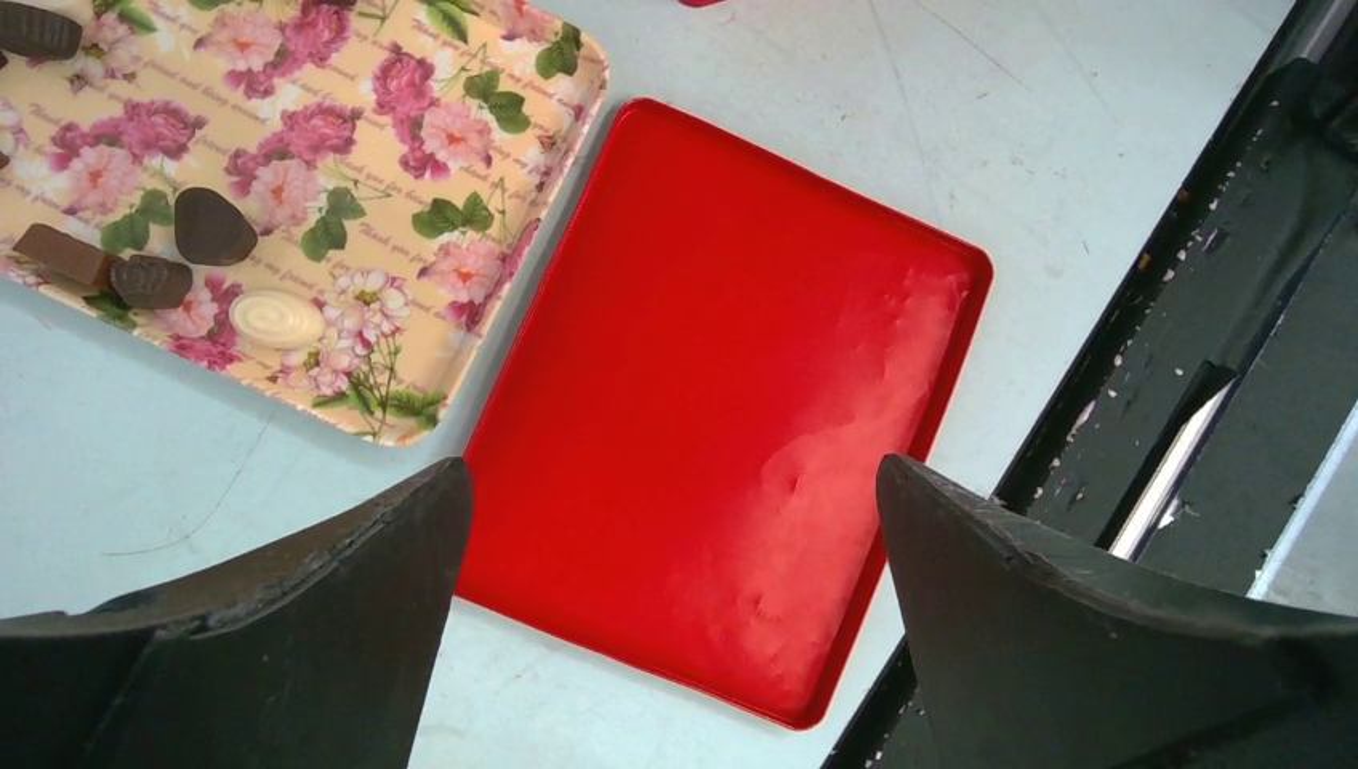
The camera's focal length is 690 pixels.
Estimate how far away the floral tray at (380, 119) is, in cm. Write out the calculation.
Real span ≈ 22.5 cm
Edges: (76, 54), (523, 256)
Span in the image = √((523 − 76)² + (256 − 54)²) = 491 px
Distance from the camera = focal length × real span / span in the image = 690 × 22.5 / 491 = 31.6 cm
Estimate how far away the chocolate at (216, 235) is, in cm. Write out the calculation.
Real span ≈ 3.1 cm
Edges: (216, 193), (216, 265)
Span in the image = 265 − 193 = 72 px
Distance from the camera = focal length × real span / span in the image = 690 × 3.1 / 72 = 29.7 cm
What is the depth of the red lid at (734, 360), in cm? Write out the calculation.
Real span ≈ 25.1 cm
Edges: (614, 657), (811, 173)
Span in the image = √((811 − 614)² + (657 − 173)²) = 523 px
Distance from the camera = focal length × real span / span in the image = 690 × 25.1 / 523 = 33.1 cm
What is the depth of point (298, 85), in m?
0.322
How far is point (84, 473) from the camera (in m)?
0.308
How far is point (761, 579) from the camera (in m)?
0.329
